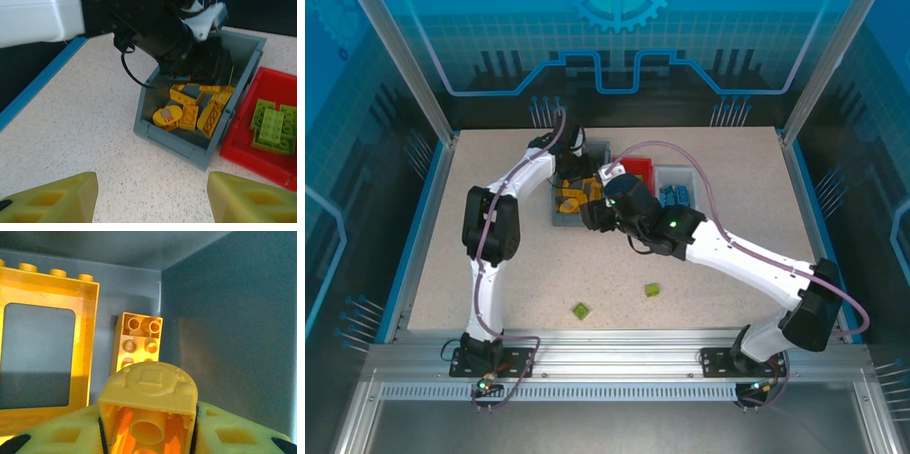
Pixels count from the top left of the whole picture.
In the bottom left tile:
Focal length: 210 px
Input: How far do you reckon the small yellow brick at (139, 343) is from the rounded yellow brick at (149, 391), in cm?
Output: ~8.5 centimeters.
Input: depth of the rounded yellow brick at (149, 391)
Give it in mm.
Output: ~68 millimeters.
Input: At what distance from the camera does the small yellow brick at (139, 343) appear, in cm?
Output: ~15.2 centimeters.
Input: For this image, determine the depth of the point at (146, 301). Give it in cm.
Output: ~17.1 centimeters.
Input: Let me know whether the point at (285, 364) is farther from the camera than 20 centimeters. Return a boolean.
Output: False
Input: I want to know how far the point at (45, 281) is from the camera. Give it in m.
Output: ~0.123 meters.
